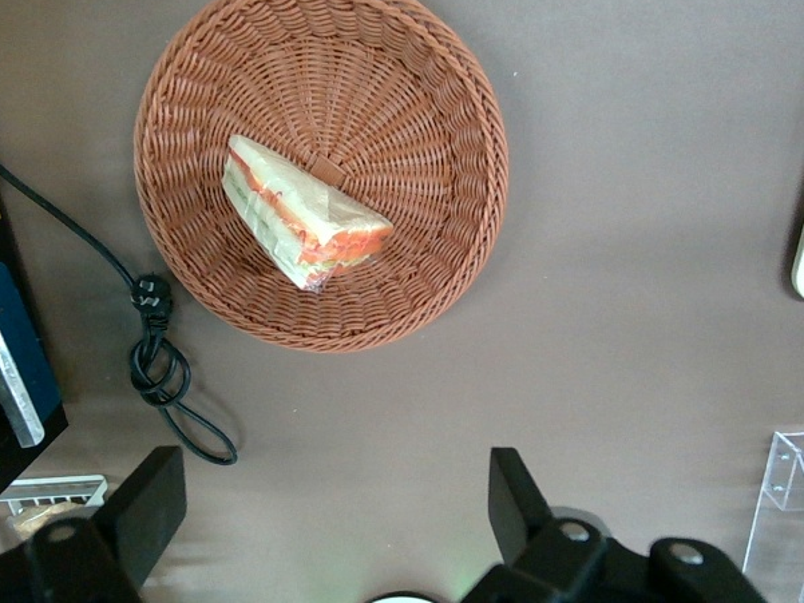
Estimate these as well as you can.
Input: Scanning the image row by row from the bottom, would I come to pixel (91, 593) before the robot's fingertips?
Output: Yes.
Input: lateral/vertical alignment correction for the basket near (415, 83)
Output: Right by 0.043 m, up by 0.174 m.
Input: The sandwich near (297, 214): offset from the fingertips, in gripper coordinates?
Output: Left by 0.044 m, up by 0.070 m, forward by 0.218 m.
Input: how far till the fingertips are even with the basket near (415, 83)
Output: 0.288 m.
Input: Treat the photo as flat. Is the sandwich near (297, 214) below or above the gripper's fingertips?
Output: Above.
